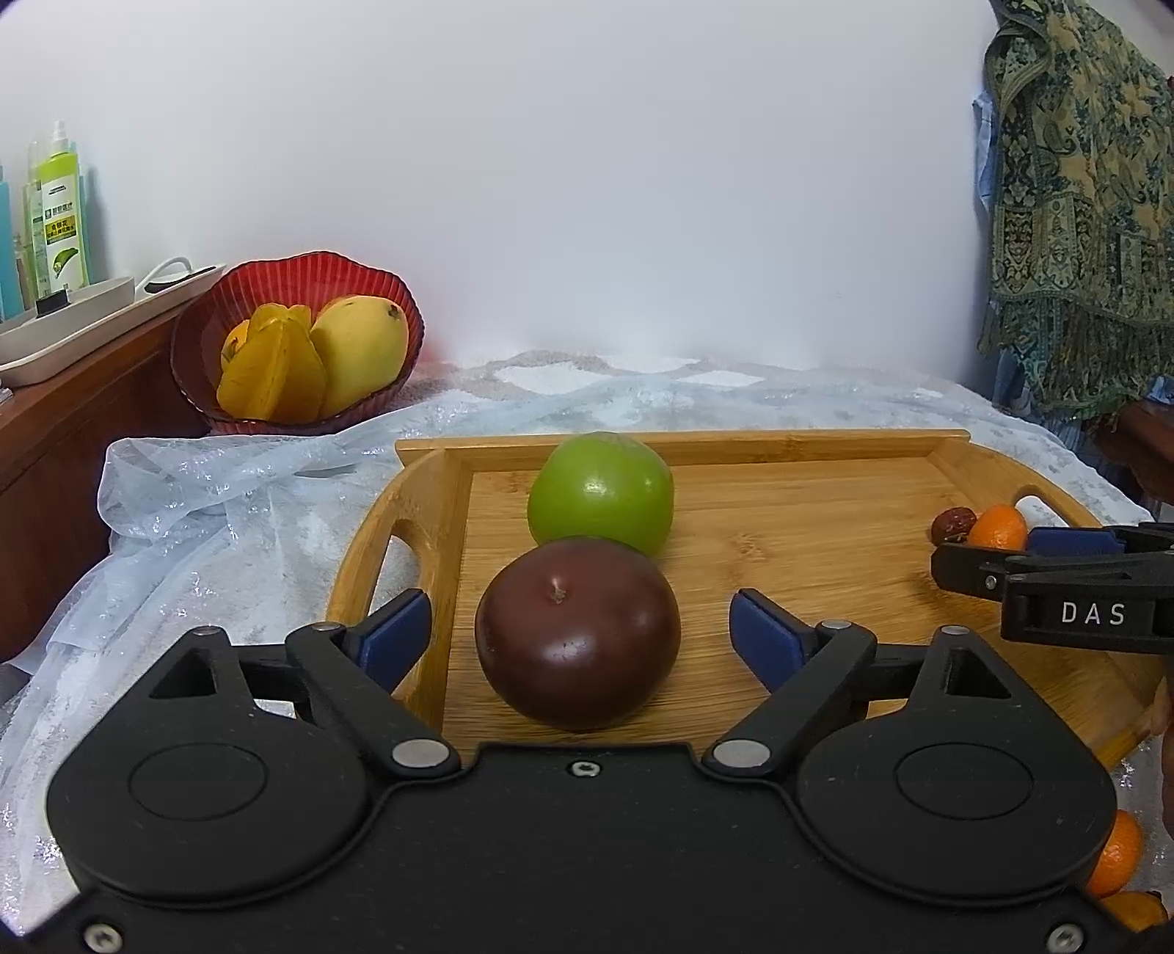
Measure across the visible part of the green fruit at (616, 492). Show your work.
Physical span ≈ 5.6 cm
Edges: (532, 484), (673, 499)
Span in the image = √((673 − 532)² + (499 − 484)²) = 142 px
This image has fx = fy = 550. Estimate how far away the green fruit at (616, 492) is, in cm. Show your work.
Depth = focal length × physical span ÷ span in the image = 550 × 5.6 ÷ 142 = 21.7 cm
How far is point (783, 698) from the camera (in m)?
0.073
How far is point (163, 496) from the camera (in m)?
0.257
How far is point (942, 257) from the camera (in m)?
0.565
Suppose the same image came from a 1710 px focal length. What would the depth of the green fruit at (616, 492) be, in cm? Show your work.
Depth = focal length × physical span ÷ span in the image = 1710 × 5.6 ÷ 142 = 67.4 cm
